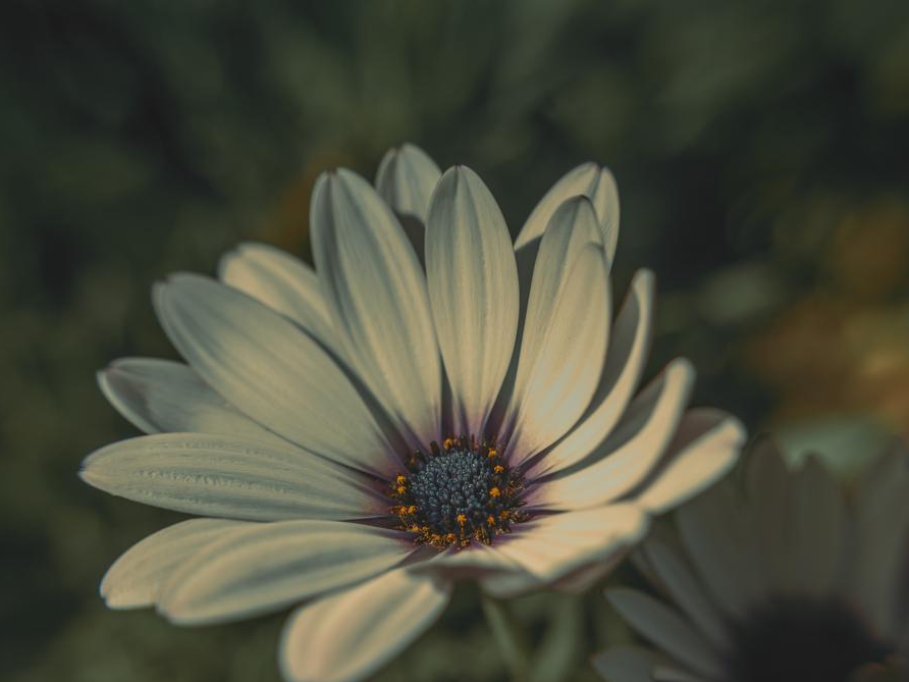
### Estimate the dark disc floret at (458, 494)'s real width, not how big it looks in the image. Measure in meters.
Looks like 0.014 m.

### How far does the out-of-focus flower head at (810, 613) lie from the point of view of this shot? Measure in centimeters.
13.7 cm, roughly.

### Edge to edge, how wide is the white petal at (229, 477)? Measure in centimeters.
My estimate is 0.7 cm.

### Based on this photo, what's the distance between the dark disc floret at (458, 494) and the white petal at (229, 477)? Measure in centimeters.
Close to 3.1 cm.

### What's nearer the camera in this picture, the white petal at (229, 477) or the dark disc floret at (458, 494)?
Should be the white petal.

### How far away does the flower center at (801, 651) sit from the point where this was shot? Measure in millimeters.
Around 135 mm.

